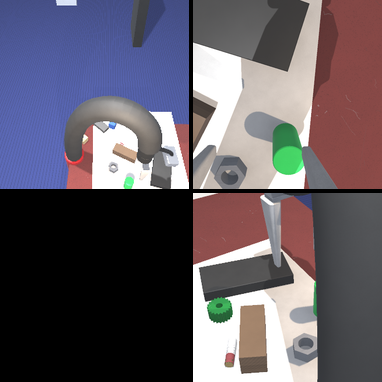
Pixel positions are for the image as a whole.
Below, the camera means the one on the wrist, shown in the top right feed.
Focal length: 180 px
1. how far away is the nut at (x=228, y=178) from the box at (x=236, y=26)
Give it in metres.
0.214 metres
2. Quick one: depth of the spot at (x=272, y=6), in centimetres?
20.0 centimetres
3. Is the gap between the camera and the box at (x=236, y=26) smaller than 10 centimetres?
no
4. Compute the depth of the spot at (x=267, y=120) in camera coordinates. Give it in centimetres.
25.6 centimetres
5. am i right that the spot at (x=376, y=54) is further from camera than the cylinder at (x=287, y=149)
yes
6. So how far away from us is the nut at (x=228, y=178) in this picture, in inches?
10.3 inches
